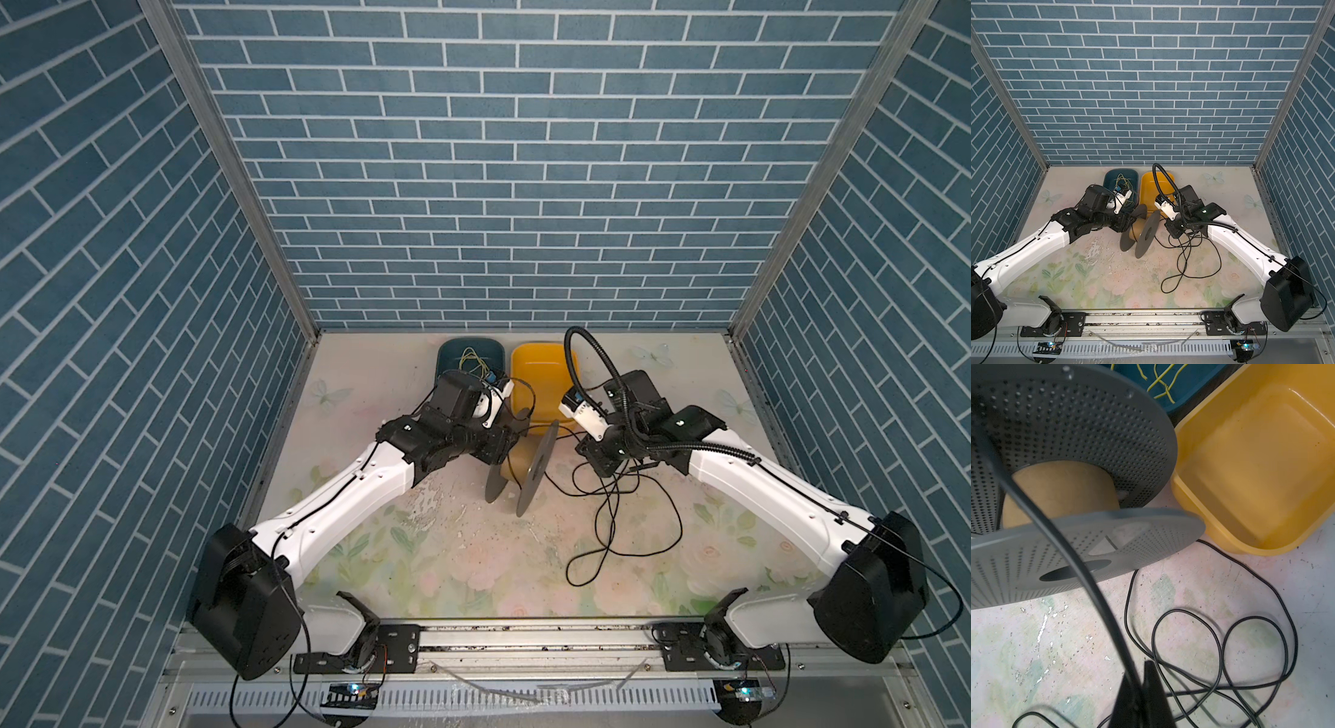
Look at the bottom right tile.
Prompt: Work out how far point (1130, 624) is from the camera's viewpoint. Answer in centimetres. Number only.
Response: 24.6

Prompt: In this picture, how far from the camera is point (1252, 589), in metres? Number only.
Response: 0.259

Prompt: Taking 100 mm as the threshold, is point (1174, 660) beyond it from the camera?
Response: yes

